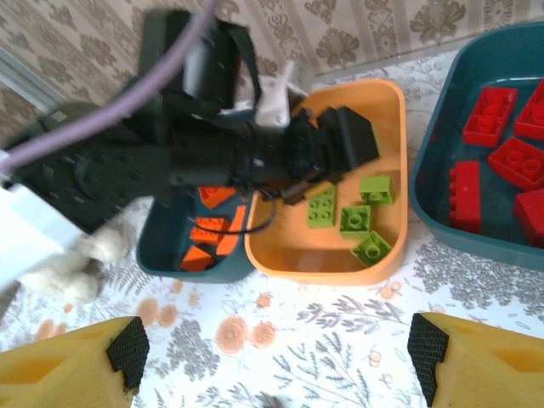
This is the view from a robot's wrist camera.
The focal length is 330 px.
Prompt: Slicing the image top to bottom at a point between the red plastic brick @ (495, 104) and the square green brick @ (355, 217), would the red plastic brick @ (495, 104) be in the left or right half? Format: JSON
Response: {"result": "right"}

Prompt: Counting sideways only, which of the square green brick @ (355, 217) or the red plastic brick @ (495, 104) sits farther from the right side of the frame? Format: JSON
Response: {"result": "the square green brick"}

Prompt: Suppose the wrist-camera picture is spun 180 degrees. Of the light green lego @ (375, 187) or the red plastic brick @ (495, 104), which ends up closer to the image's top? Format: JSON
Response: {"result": "the light green lego"}

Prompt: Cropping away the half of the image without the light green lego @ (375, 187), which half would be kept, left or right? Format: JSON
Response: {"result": "right"}

